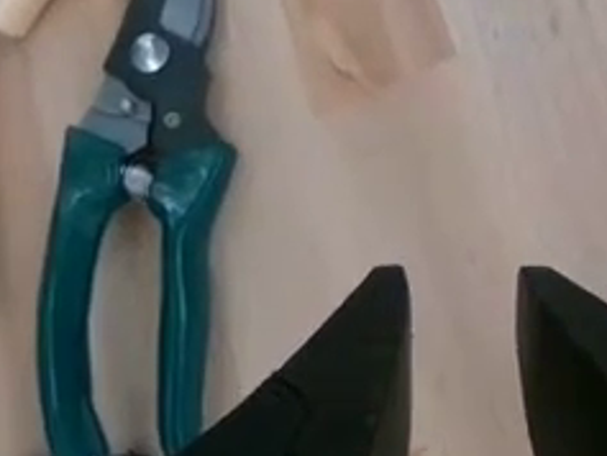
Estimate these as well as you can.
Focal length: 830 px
Nearer to camera: the point at (19, 183), or the point at (364, 395)? Tell me briefly.
The point at (364, 395).

Kindly provide the distance between the point at (364, 395) and the point at (495, 149). I need it in m. Tell me briefly.
0.150 metres

From the camera, how far is the point at (121, 301)? I need it in m. Tell me briefly.
About 0.255 metres from the camera.

Estimate depth: the point at (423, 372). I need it in m. Answer in a sentence.
That's 0.213 metres.

Estimate the distance from the camera to the point at (495, 149). I need it in m. Tell me briefly.
0.211 metres.

